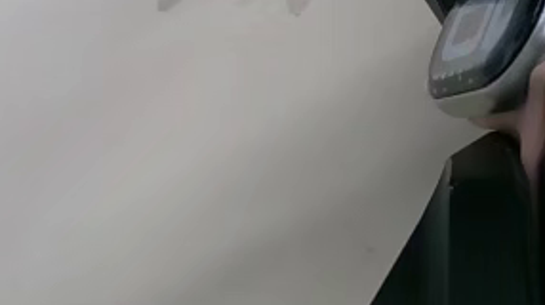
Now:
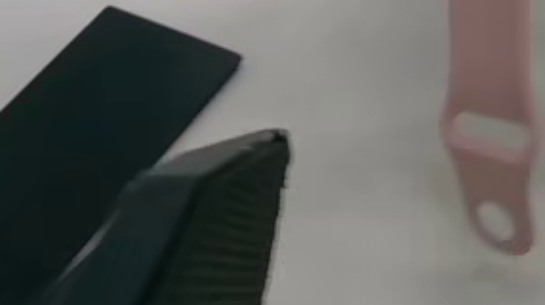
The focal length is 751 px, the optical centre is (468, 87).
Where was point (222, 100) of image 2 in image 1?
out of view
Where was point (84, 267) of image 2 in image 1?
on the gripper
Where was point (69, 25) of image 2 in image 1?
out of view
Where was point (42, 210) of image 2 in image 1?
out of view
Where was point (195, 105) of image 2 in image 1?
out of view
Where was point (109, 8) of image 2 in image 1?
out of view
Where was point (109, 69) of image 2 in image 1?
out of view
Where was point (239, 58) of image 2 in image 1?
out of view
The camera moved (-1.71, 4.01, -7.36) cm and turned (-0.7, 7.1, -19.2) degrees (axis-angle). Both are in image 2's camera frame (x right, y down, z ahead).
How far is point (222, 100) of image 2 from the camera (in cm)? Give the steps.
In image 1: out of view, so can't triangulate
Depth by eye ≈ 22.2 cm
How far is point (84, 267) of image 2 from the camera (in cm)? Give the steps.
In image 1: it moves with the camera, so can't triangulate
Depth by eye ≈ 6.4 cm
